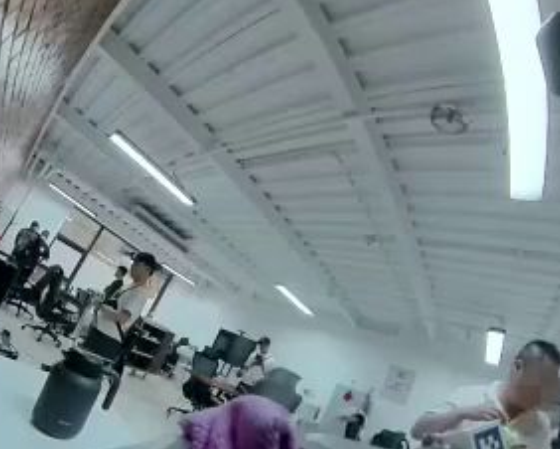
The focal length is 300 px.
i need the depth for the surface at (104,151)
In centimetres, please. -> 365.7 centimetres, roughly.
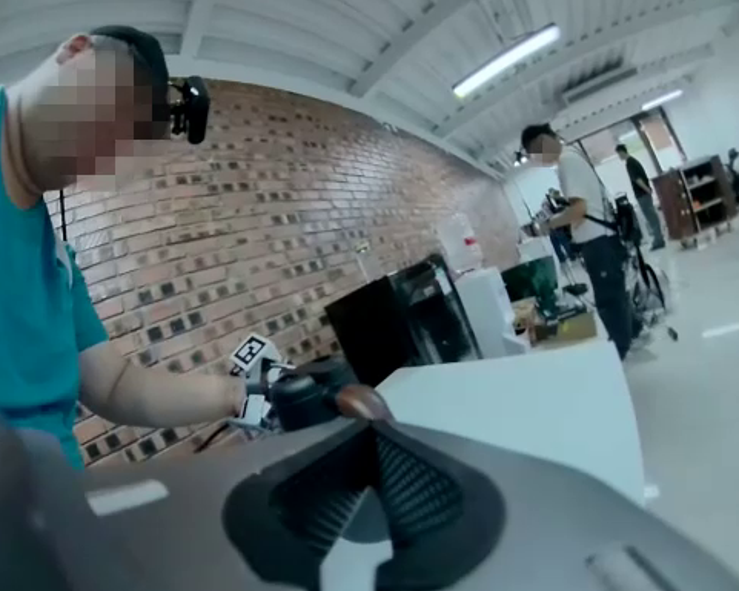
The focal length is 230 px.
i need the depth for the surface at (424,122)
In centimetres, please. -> 278.2 centimetres, roughly.
